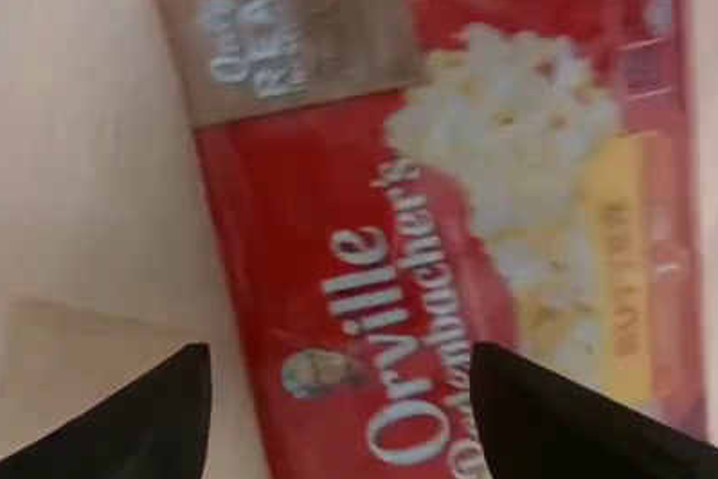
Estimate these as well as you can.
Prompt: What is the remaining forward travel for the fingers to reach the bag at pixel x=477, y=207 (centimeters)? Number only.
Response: 2.7

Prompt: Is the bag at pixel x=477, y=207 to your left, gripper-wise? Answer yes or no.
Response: No

